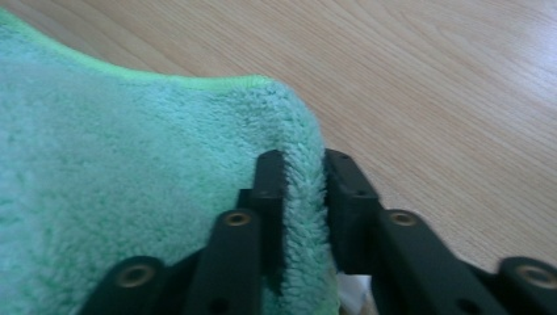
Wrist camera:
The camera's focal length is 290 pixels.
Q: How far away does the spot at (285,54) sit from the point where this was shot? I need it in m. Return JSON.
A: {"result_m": 0.150}
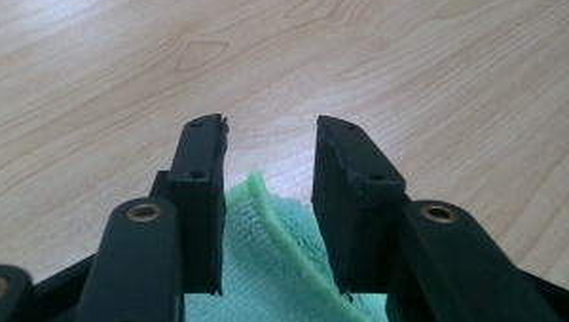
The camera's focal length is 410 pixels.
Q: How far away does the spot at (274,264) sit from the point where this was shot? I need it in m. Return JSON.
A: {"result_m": 0.158}
